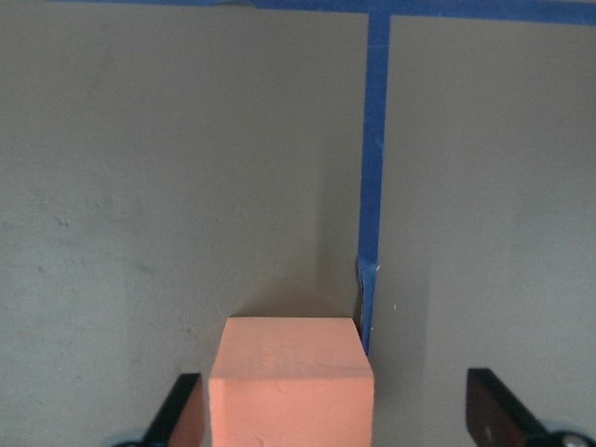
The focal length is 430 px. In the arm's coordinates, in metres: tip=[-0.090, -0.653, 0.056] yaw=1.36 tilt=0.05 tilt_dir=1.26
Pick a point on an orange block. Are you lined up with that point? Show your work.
Orange block: at (291, 385)
Going straight down, the gripper lands at: (332, 380)
Error right in the picture ≈ -0.016 m
Error up in the picture ≈ 0.002 m
Picture right, in the arm's axes = (cos(yaw), sin(yaw)) = (cos(1.36), sin(1.36)) = (0.209, 0.978)
Picture up, in the arm's axes = (-sin(yaw), cos(yaw)) = (-0.978, 0.209)
Move = error right * picture right + error up * picture up = -0.016 * (0.209, 0.978) + 0.002 * (-0.978, 0.209) = (-0.005, -0.015) m
Target = tip + move = (-0.090, -0.653) + (-0.005, -0.015) = (-0.095, -0.668) m
Distance to move = sqrt((-0.005)^2 + (-0.015)^2) = 0.016 m
Lined up (within 0.02 m)? 0.016 < 0.02, so yes
